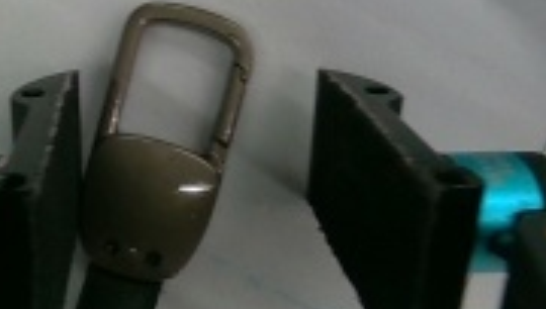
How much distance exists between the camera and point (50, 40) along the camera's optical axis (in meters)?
0.102

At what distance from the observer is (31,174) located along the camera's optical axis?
66mm

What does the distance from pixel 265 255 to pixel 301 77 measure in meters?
0.030

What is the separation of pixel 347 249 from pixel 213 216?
28 mm

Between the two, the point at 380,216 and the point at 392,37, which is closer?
the point at 380,216

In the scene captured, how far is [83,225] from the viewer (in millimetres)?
99

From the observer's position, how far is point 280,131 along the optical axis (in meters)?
0.110

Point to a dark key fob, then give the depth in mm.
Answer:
(141, 198), 99 mm

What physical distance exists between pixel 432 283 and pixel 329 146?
24 mm

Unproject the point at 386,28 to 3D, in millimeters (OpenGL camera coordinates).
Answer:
(18, 21, -111)

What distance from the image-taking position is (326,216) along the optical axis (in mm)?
97

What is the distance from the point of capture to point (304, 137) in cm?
11.1

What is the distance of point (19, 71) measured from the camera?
0.331 feet

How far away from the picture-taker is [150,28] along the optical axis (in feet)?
0.343

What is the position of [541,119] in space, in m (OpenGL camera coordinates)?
(0.042, 0.006, -0.117)

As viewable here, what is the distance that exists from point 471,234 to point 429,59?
0.153ft

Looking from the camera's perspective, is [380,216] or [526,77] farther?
[526,77]
